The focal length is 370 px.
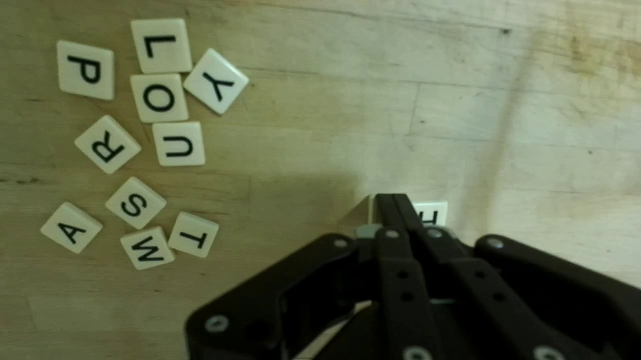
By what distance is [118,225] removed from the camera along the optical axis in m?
0.17

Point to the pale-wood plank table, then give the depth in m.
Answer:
[350, 100], 0.153 m

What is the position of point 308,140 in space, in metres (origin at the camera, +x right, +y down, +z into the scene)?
(-0.007, -0.018, 0.159)

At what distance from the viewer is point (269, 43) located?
0.466 feet

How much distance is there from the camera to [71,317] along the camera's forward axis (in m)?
0.19

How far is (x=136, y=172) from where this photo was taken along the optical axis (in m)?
0.16

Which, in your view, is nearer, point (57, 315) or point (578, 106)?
point (578, 106)

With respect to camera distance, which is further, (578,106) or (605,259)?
(605,259)

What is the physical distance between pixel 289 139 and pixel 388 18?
0.203 feet

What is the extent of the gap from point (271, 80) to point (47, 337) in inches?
7.00

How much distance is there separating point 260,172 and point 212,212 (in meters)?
0.03

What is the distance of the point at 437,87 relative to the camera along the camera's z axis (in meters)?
0.15

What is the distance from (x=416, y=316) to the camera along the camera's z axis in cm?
8.0

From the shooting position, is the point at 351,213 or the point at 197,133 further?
the point at 351,213

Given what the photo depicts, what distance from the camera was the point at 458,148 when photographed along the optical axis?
0.17 meters

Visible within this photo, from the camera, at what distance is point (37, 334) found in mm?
190

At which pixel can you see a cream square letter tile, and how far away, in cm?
(435, 213), 17.8 cm

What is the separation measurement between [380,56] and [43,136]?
0.14m

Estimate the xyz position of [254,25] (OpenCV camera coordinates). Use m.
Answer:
(-0.026, -0.059, 0.139)
